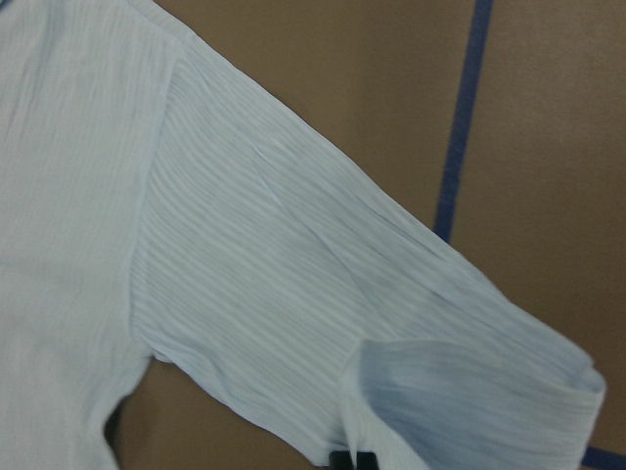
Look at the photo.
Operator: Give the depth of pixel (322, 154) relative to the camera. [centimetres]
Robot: about 27.7 centimetres
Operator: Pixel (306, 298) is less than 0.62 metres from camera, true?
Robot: yes
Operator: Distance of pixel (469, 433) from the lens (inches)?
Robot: about 8.9 inches
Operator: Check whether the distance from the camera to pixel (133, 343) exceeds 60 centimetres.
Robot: no
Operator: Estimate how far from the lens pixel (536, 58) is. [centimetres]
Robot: about 24.9 centimetres
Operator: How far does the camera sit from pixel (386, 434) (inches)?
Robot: about 8.1 inches
